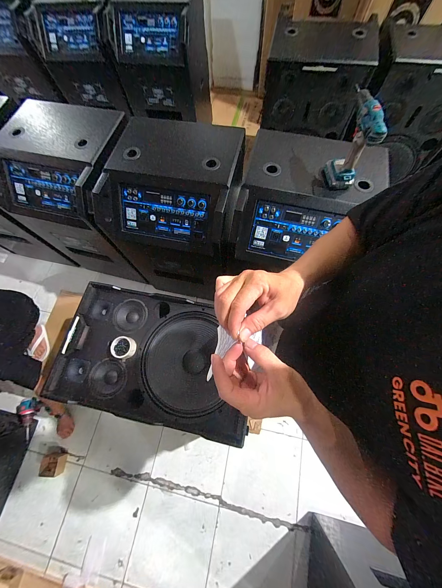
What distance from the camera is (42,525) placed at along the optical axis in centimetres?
115.8

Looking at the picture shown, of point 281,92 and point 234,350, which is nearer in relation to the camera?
point 234,350

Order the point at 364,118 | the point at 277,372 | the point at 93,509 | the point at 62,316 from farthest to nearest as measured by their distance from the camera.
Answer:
the point at 62,316, the point at 93,509, the point at 364,118, the point at 277,372

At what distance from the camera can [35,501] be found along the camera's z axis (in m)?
1.185

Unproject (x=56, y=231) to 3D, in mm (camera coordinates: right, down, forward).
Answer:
(-854, -323, 1118)

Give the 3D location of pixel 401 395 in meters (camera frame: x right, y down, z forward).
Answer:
(0.189, 0.107, 0.225)

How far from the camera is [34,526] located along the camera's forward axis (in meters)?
1.159

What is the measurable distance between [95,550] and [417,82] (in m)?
2.883

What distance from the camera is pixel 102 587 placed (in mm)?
1058

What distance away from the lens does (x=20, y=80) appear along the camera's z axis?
62.78 inches

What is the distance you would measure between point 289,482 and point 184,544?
62.0 centimetres

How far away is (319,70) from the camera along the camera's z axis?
41.56 inches

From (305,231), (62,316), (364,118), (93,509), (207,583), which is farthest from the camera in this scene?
(62,316)

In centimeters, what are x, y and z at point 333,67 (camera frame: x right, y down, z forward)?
(54.0, -109.1, 103.6)

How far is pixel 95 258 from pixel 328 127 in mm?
1688

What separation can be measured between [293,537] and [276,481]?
25.4 centimetres

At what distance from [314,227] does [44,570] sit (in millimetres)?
2082

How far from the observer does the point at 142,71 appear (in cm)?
145.0

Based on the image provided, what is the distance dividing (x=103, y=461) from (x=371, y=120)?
1.920m

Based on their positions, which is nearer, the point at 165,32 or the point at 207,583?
the point at 207,583

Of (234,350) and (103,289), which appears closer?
(234,350)

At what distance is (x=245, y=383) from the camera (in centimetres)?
28.0

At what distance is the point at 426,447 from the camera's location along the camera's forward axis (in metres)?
0.200
